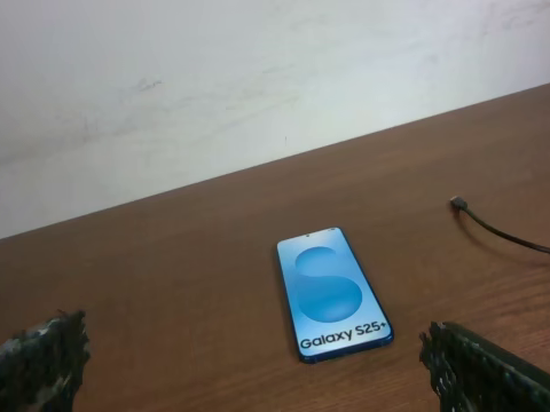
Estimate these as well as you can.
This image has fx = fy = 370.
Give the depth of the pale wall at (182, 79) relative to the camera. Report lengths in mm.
The depth is 557 mm.
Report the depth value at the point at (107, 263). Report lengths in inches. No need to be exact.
Its depth is about 18 in.
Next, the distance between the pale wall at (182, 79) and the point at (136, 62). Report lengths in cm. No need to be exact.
About 7 cm apart.
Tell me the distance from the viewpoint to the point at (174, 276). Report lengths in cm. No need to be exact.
It's roughly 42 cm from the lens.
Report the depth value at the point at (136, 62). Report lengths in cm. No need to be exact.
Maybe 53 cm.
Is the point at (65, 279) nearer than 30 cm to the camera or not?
nope
